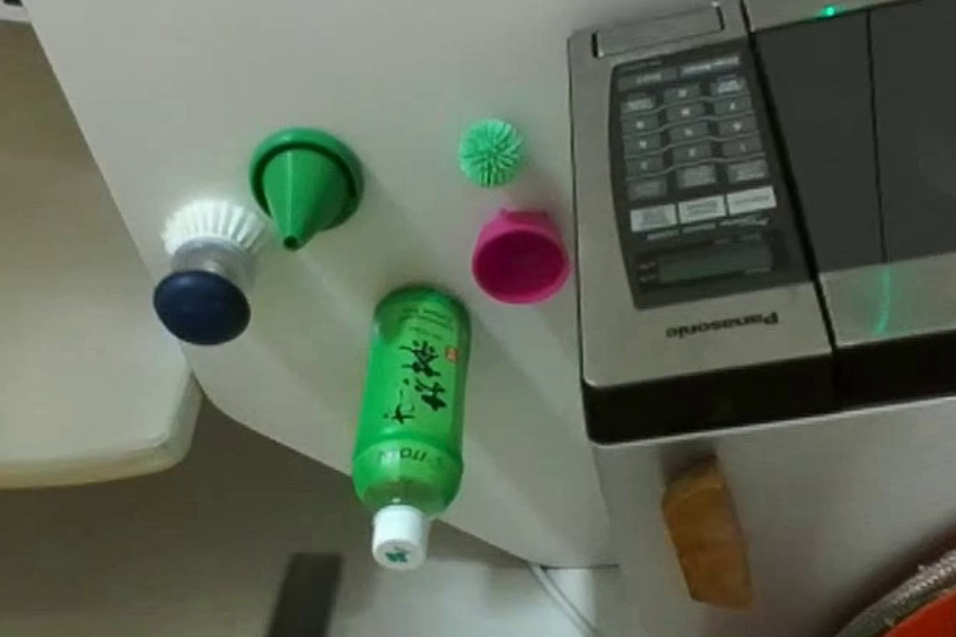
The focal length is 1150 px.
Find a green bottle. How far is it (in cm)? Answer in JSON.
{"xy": [412, 403], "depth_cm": 69.5}
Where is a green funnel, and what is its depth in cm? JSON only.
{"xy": [307, 167], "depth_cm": 68.1}
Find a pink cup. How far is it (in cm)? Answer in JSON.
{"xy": [518, 254], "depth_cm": 71.1}
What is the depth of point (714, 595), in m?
0.453
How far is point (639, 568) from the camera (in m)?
0.484
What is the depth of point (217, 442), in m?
1.117
